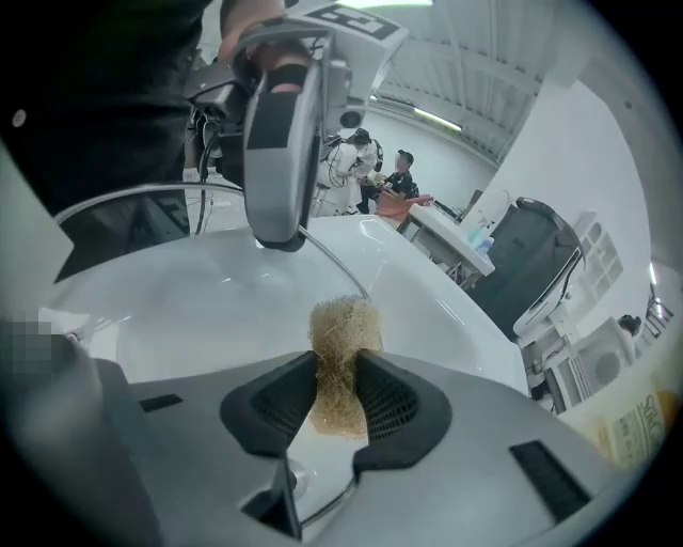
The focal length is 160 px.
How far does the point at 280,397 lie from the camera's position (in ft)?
0.199

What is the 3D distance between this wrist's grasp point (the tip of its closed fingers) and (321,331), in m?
0.012

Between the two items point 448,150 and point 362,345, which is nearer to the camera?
point 362,345

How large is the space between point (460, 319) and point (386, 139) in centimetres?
571.2

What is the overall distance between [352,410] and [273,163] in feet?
0.493

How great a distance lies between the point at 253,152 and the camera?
0.061 metres

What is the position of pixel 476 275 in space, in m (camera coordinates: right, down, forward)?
(0.633, 0.021, 0.607)

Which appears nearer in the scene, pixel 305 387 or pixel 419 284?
pixel 305 387

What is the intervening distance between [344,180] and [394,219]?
0.989m

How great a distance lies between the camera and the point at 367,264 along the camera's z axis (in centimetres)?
22.0

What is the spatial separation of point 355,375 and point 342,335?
0.092 feet

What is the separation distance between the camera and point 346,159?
1556 mm

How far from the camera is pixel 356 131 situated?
1.489 metres

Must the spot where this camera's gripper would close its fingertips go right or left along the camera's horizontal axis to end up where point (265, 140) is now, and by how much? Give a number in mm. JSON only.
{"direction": "left", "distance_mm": 27}

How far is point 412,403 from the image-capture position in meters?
0.049

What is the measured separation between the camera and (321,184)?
1735 mm

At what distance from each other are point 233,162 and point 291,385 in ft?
0.552

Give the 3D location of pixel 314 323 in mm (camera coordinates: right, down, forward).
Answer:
(-17, 38, 113)

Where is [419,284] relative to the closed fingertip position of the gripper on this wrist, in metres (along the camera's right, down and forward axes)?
(0.125, -0.033, 0.112)

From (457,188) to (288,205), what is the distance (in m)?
5.069

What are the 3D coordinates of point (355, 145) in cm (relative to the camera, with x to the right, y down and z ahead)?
(20.1, -142.8, 157.4)

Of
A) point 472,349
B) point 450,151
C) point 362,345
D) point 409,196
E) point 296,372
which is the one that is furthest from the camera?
point 450,151

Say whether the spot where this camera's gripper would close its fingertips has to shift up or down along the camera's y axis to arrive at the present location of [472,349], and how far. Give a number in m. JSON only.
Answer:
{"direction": "down", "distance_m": 0.053}

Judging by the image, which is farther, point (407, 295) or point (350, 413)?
point (407, 295)

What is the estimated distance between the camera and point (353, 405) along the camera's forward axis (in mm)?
89

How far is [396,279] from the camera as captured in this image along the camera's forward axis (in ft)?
0.723

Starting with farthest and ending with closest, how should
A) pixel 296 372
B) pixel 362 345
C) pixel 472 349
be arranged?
pixel 472 349
pixel 362 345
pixel 296 372
